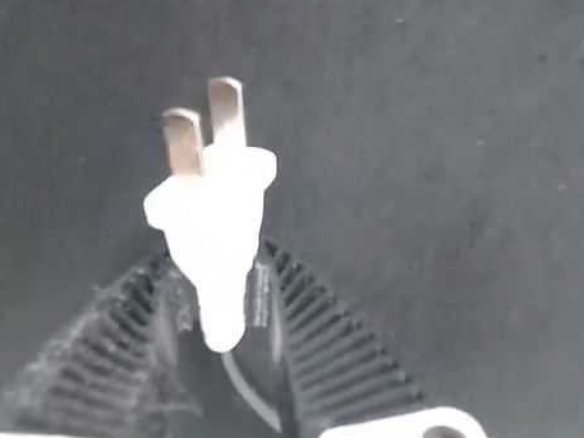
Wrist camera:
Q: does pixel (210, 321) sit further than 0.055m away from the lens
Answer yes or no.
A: yes
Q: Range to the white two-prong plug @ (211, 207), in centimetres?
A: 11.0cm
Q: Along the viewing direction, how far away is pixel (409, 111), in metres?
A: 0.146m
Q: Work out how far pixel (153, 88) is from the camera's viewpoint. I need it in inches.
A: 5.1in
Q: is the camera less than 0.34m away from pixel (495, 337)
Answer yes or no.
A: yes
